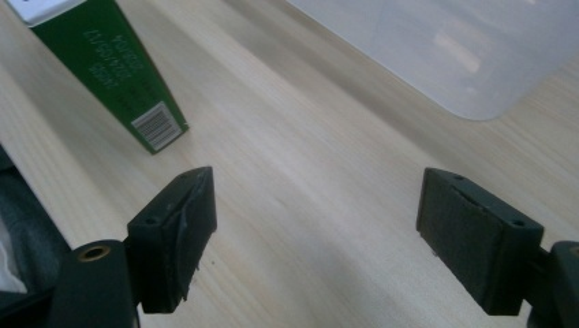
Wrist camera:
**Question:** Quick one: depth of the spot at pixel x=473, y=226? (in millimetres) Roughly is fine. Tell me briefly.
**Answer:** Maybe 75 mm.

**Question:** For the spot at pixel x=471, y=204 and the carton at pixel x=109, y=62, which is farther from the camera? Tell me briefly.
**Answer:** That's the carton at pixel x=109, y=62.

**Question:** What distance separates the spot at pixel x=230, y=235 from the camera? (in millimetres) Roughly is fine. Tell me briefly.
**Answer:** Around 157 mm.

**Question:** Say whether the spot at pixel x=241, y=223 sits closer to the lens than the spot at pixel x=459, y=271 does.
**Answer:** No.

